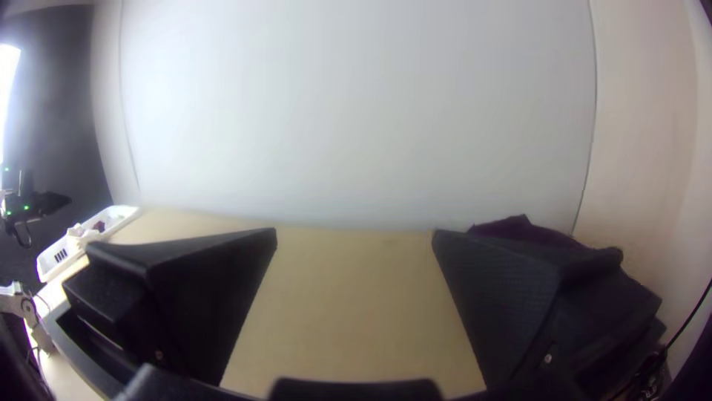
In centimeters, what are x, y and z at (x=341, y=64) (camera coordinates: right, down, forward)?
(-3.8, -26.4, 59.5)

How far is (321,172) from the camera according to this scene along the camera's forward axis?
0.704 m

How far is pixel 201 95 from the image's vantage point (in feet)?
2.333

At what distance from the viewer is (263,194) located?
2.534 ft

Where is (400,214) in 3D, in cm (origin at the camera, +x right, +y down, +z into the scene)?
(12.3, 12.2, 69.6)

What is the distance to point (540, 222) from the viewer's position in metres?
0.620

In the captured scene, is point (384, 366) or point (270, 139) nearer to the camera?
point (384, 366)

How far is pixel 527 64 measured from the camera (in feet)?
1.633

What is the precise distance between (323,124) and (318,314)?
18.11 inches

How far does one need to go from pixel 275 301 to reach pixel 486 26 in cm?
74.6

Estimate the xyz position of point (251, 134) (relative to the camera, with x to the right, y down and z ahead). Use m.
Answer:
(-0.316, -0.107, 0.713)

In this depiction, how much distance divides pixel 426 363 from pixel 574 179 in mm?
679

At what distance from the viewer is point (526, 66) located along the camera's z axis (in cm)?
50.1

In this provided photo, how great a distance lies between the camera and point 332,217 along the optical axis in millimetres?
743

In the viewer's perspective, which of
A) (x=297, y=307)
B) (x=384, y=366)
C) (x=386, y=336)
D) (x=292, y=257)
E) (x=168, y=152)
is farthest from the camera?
(x=168, y=152)

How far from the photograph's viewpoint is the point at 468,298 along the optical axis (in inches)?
2.95

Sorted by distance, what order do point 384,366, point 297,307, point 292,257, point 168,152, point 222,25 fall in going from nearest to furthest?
point 384,366 < point 297,307 < point 292,257 < point 222,25 < point 168,152

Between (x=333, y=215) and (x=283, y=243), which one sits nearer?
(x=283, y=243)

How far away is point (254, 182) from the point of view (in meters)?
0.765

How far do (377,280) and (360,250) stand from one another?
100mm

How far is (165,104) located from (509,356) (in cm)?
111.0

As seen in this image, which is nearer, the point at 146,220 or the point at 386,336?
the point at 386,336

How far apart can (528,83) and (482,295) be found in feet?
2.143
